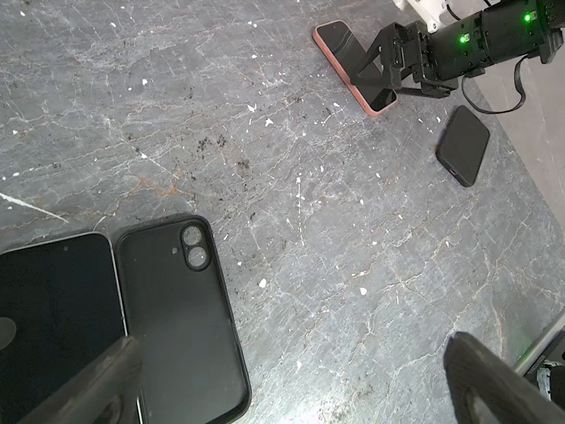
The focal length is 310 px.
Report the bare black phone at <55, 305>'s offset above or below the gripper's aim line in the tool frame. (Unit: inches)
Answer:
3.2 down
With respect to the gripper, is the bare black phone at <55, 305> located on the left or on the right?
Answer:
left
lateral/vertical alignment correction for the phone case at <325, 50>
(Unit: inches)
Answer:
1.7 right / 1.6 up
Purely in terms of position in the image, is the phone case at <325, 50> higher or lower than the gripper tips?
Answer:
higher
